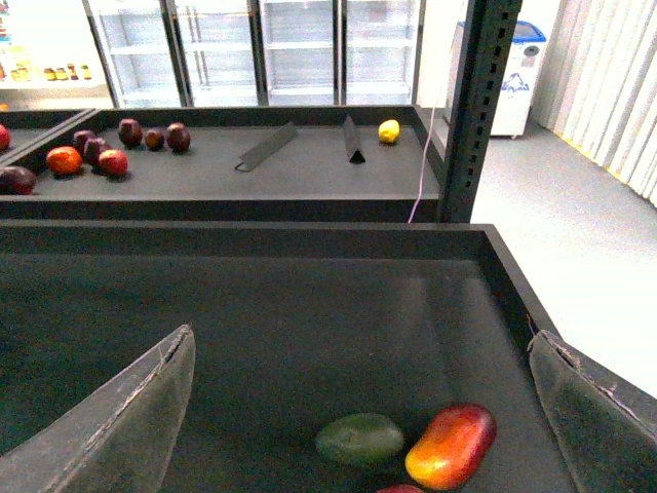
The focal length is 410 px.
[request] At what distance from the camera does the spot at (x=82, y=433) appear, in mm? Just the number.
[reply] 65
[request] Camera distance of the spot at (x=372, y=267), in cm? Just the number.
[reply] 79.7
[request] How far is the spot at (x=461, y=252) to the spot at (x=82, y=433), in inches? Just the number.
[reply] 31.5
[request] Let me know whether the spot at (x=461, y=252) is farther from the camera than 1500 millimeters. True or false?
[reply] false
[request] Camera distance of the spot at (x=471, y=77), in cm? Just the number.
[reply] 66.6
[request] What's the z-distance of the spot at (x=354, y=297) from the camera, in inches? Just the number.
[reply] 28.5
